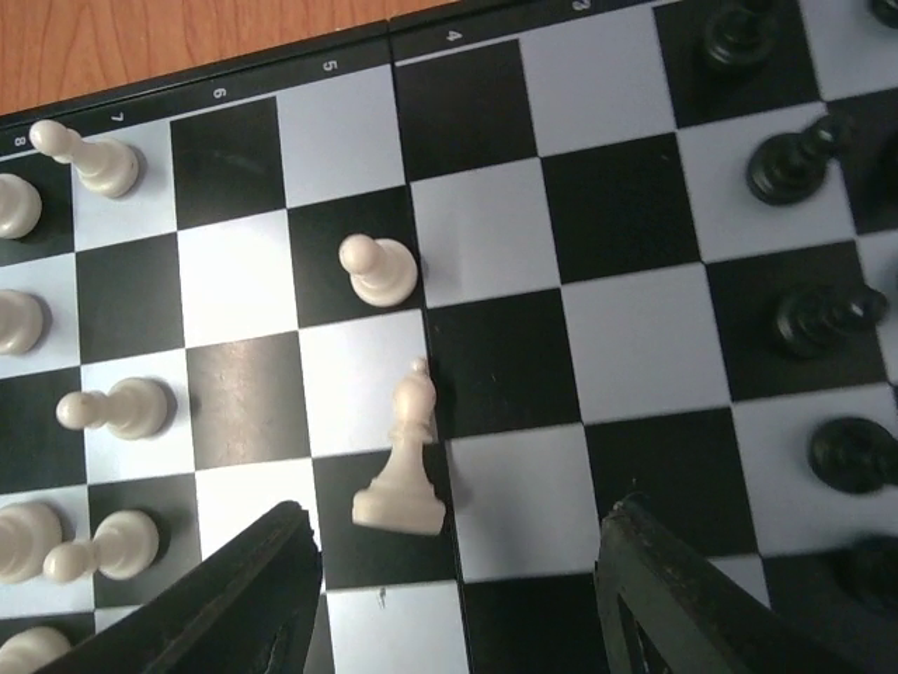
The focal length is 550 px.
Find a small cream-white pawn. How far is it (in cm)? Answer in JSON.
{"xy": [400, 501], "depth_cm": 11.5}
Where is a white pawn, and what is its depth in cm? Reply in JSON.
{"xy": [107, 167], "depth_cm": 14.4}
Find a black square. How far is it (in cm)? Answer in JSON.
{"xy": [229, 172], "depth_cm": 14.5}
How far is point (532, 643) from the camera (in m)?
0.12
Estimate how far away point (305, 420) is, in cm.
13.4
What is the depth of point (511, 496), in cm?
12.4
